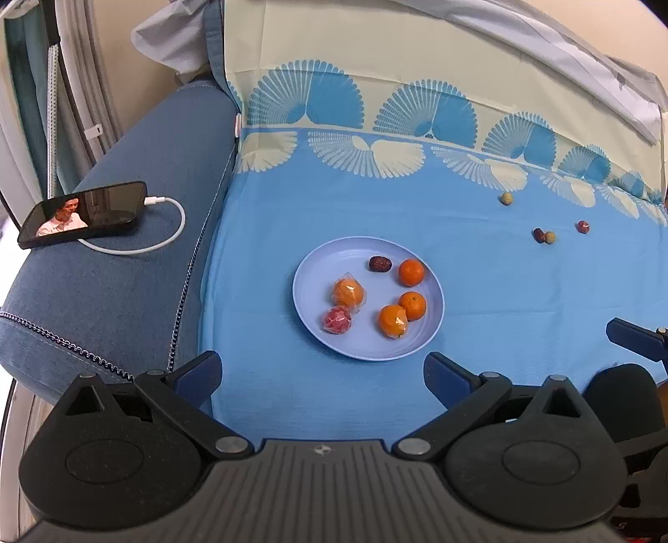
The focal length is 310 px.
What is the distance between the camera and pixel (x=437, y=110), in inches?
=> It's about 25.6 in away.
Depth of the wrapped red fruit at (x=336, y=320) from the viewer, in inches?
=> I'd estimate 14.6 in.
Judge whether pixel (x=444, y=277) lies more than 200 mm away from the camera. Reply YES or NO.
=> YES.
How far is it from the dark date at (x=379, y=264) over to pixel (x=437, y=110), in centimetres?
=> My estimate is 48.7 cm.
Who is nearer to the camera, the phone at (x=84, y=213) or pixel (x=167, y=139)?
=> The phone at (x=84, y=213), by the look of it.
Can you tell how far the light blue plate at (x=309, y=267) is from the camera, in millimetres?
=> The camera is 433 mm from the light blue plate at (x=309, y=267).
